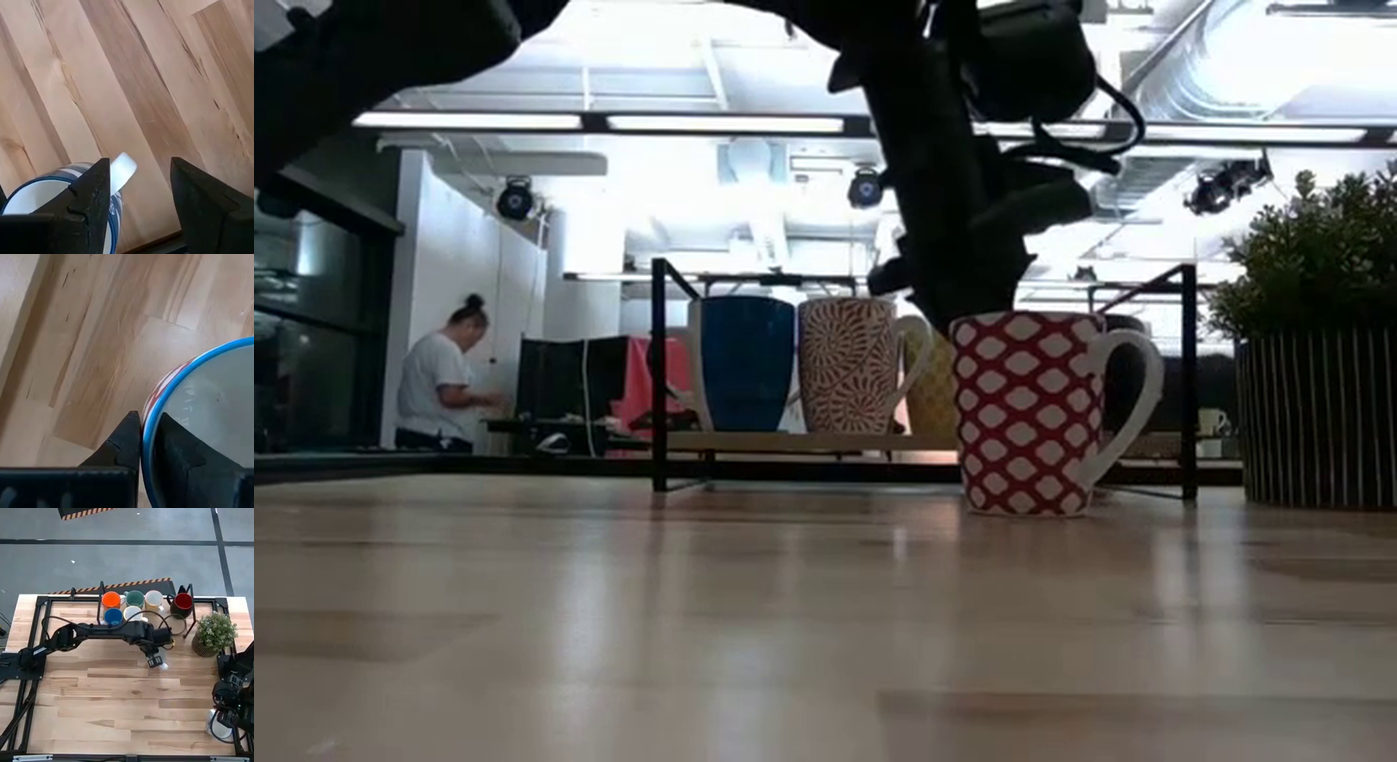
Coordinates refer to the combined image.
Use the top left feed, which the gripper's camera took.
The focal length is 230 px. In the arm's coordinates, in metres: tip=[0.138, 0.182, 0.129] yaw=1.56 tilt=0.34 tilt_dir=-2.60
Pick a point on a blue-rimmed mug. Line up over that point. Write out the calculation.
Blue-rimmed mug: pixel (35, 195)
Spot straight below the gripper: (155, 137)
Error right in the image ≈ -0.086 m
Error up in the image ≈ -0.036 m
Image right, in the arm's axes = (cos(yaw), sin(yaw)) = (cos(1.56), sin(1.56)) = (0.011, 1.000)
Image up, in the arm's axes = (-sin(yaw), cos(yaw)) = (-1.000, 0.011)
Move = error right * image right + error up * image up = -0.086 * (0.011, 1.000) + (-0.036) * (-1.000, 0.011) = (0.035, -0.086) m
Goal = tip + move = (0.138, 0.182) + (0.035, -0.086) = (0.173, 0.096) m
Distance to move = sqrt(0.035^2 + (-0.086)^2) = 0.093 m
Lined up already (within 0.02 m)? 0.093 >= 0.02, so no
